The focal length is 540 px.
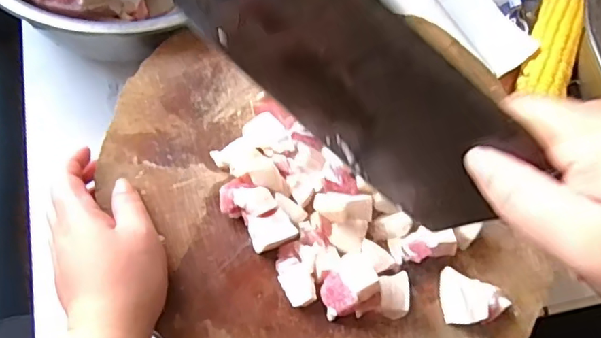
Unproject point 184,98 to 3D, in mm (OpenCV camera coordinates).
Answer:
(-87, -52, 390)

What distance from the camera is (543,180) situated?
21.6 cm

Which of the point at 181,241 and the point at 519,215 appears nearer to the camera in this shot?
the point at 519,215

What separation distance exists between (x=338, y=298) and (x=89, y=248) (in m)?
0.149

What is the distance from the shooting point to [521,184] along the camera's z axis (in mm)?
218

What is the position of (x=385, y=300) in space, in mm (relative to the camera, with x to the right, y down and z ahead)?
(48, 78, 343)

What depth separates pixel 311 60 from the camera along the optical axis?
0.847 feet

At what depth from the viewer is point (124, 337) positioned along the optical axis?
11.51 inches

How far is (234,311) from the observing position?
1.115 feet

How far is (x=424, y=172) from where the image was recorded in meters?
0.277

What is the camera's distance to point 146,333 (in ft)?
1.010

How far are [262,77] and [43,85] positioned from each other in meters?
0.286

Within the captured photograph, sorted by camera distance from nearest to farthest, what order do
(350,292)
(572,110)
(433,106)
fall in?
(572,110) < (433,106) < (350,292)

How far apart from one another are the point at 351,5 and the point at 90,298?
0.208m

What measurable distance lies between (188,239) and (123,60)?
0.691 ft

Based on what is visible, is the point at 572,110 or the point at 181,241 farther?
the point at 181,241

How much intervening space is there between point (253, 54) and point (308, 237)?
0.415 feet

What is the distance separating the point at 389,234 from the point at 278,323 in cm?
9.2

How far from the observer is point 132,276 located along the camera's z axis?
0.986ft

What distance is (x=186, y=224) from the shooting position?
354mm

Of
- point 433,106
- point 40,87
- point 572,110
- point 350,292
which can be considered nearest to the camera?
point 572,110

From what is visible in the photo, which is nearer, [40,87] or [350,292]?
[350,292]

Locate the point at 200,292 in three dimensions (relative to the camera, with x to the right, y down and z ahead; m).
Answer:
(-0.064, 0.077, 0.340)
